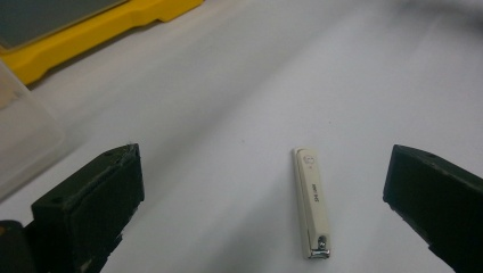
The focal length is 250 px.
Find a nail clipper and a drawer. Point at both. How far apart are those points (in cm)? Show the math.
Nail clipper: pixel (310, 205), depth ≈ 14.6 cm
Drawer: pixel (23, 141), depth ≈ 16.0 cm
Offset across the image ≈ 18.7 cm
Depth offset = 16.0 − 14.6 = 1.4 cm
Total distance = √(offset across the image² + depth offset²) = √(18.7² + 1.4²) = 18.8 cm
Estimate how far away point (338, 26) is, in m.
0.276
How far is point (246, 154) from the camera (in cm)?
17.5
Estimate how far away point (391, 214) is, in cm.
16.3
